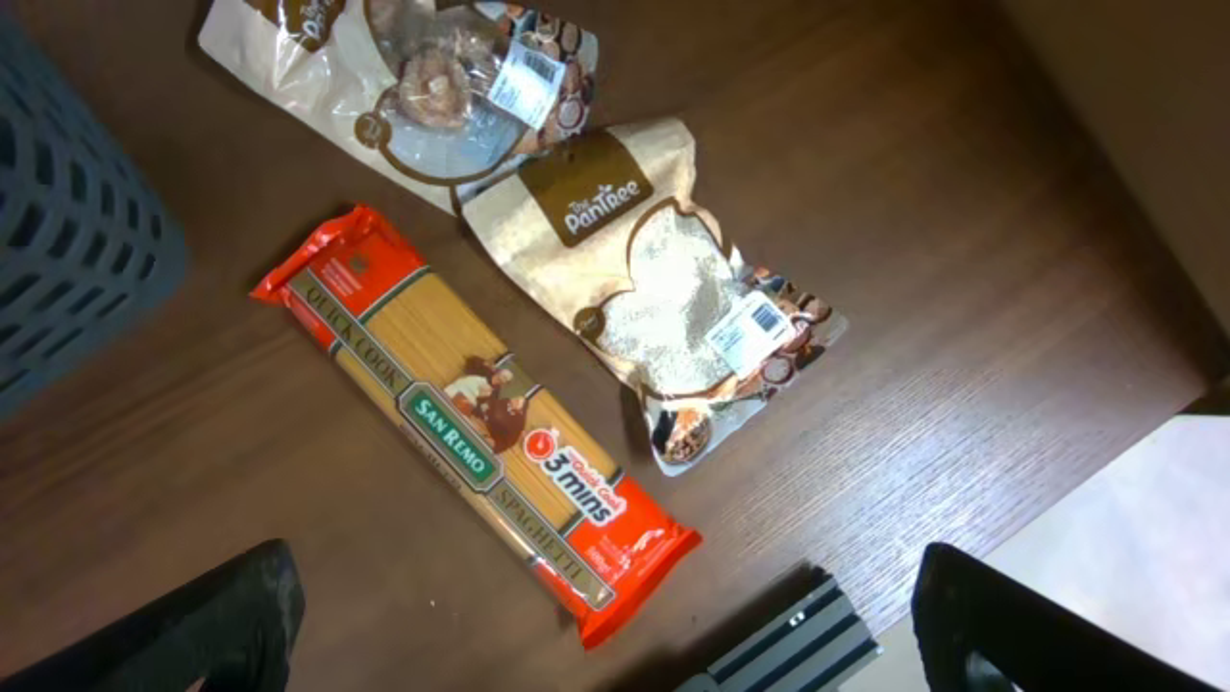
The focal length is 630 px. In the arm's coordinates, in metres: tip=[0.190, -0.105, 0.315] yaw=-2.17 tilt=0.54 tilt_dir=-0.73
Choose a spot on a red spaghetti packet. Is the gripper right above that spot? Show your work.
Red spaghetti packet: pixel (394, 327)
Going straight down, the gripper lands at: (574, 453)
Gap right in the image: about -0.112 m
Gap up in the image: about 0.077 m
Image right, in the arm's axes = (cos(yaw), sin(yaw)) = (cos(-2.17), sin(-2.17)) = (-0.564, -0.826)
Image up, in the arm's axes = (-sin(yaw), cos(yaw)) = (0.826, -0.564)
Move = gap right * image right + gap up * image up = -0.112 * (-0.564, -0.826) + 0.077 * (0.826, -0.564) = (0.127, 0.049) m
New position = tip + move = (0.190, -0.105) + (0.127, 0.049) = (0.317, -0.056) m
Distance to move = sqrt(0.127^2 + 0.049^2) = 0.136 m
Lined up (within 0.02 m)? 0.136 >= 0.02, so no
